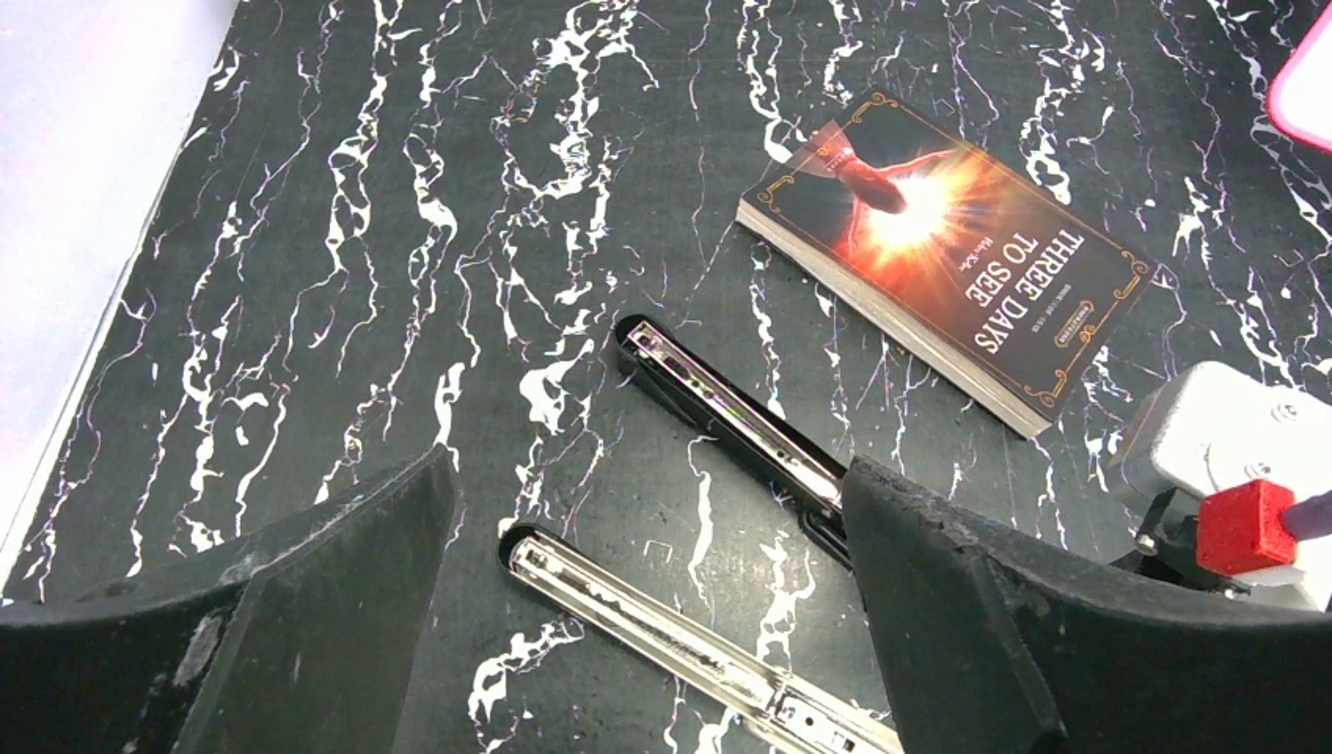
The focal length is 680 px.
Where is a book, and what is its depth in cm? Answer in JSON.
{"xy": [932, 236], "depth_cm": 40.0}
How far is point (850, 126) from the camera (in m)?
0.434
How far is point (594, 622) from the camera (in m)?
0.312
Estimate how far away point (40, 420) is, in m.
0.366
